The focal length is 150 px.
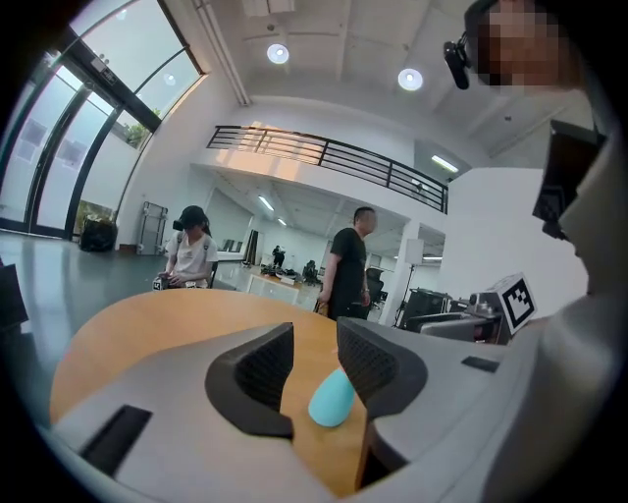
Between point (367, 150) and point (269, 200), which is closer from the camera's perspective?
point (367, 150)

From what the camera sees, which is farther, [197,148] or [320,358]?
[197,148]

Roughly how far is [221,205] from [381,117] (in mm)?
5536

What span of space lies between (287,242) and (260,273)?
175.14 inches

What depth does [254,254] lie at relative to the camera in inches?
279.13

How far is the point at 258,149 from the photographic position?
2902mm

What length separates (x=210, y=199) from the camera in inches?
155.10

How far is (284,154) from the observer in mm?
2879

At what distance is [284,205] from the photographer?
5.015m

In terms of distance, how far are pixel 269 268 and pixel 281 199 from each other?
2603 mm

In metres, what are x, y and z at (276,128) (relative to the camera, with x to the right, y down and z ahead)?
(-0.974, -2.954, 2.935)

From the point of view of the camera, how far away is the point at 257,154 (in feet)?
8.660

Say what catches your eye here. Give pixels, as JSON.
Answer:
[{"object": "bottle", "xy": [332, 397]}]

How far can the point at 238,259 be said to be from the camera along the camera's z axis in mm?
6840

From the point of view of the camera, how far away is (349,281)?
3.742 ft

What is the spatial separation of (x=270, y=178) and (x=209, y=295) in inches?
106.43

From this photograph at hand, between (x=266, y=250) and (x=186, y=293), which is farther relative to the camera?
(x=266, y=250)

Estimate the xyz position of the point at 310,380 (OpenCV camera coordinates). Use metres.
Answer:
(-0.015, 0.346, 0.316)
